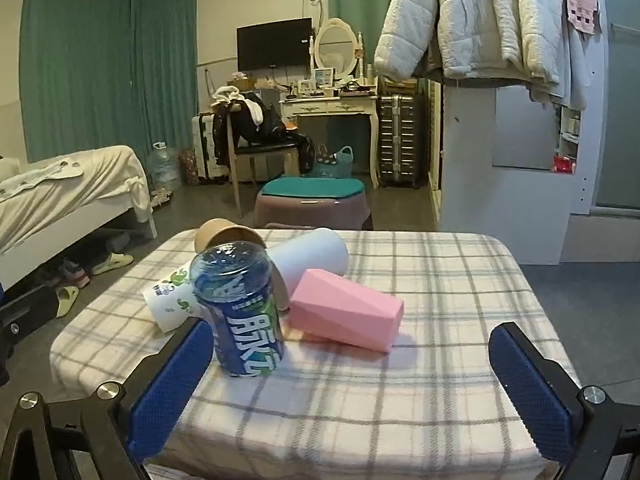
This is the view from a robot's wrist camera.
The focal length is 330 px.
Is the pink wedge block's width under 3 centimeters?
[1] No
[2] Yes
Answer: 1
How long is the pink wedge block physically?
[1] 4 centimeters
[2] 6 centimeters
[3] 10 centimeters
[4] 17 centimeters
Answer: 3
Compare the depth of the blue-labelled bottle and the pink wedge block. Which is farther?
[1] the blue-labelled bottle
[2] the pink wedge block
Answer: 2
